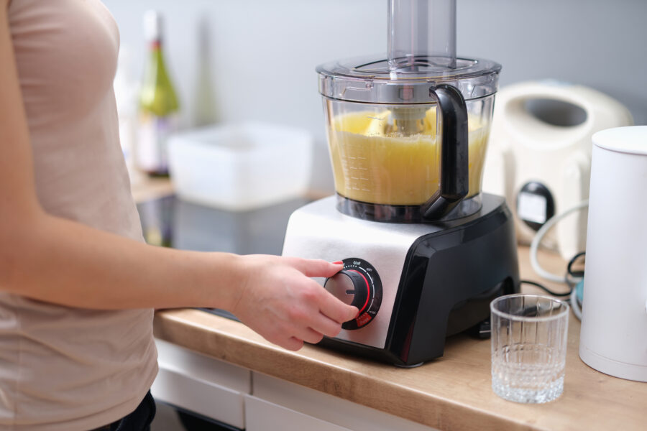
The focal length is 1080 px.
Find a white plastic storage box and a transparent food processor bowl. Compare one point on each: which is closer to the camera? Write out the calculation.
White plastic storage box: at (240, 165), depth: about 164.6 cm
Transparent food processor bowl: at (398, 150), depth: about 114.0 cm
Comparison: 114.0 < 164.6
Closer to the camera: transparent food processor bowl
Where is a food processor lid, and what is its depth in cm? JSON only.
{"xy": [405, 80], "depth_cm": 112.4}
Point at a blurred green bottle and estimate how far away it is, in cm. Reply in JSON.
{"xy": [155, 104], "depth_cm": 188.4}
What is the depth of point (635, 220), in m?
1.05
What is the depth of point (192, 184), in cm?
172.1
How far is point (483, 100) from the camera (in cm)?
118.0
